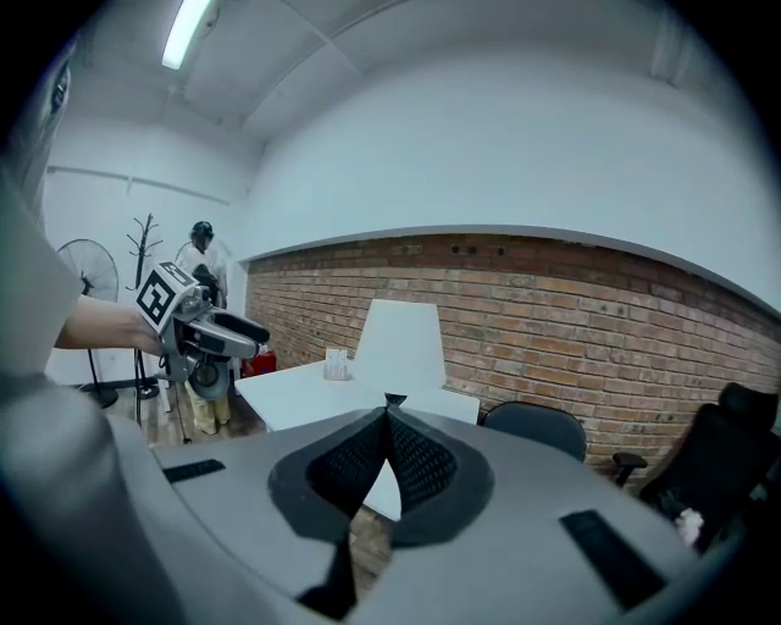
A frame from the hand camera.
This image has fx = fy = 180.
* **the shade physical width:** 17cm
